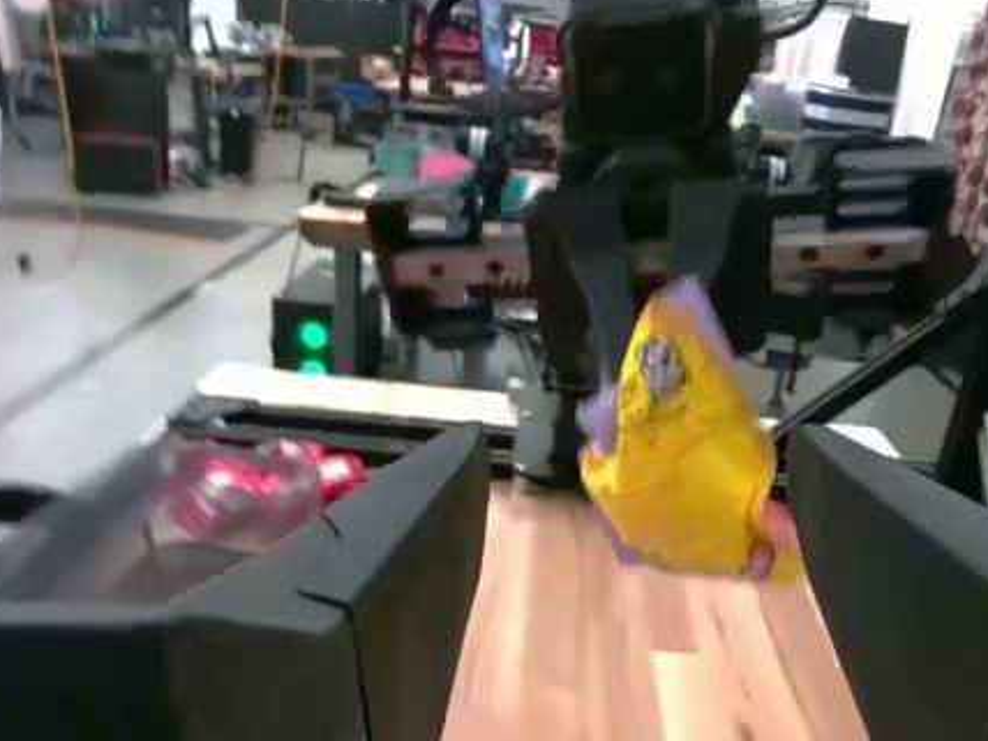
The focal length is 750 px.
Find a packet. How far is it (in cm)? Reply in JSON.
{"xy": [689, 453], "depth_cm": 15.6}
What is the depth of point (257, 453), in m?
0.58
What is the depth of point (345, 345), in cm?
198.4
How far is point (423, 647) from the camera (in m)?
0.08
